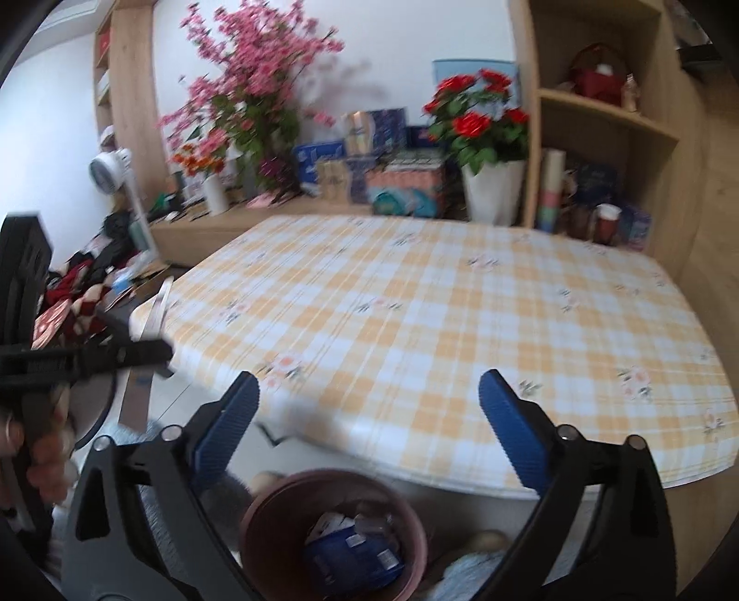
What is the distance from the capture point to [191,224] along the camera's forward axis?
1181 millimetres

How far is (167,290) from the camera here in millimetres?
162

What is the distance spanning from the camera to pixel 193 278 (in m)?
0.58

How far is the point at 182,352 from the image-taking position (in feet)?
1.26

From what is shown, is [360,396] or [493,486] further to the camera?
[360,396]

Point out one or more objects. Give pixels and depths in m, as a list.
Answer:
- table [439,323]: 0.383 m

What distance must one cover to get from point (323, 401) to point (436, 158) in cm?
74.9

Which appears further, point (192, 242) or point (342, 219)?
point (192, 242)

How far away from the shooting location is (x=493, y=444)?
23.0 cm

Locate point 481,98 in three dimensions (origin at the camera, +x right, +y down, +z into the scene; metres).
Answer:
(0.238, -0.426, 0.469)

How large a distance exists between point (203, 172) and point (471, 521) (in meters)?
1.62

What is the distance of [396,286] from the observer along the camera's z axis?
0.47 meters

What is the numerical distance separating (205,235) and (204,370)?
1.00 m

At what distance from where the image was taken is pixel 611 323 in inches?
12.90

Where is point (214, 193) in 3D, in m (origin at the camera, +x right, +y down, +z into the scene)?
(-0.738, -0.488, 1.140)

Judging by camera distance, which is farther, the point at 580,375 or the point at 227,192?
the point at 227,192

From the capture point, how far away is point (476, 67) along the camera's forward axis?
626 millimetres

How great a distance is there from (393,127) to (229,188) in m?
0.94
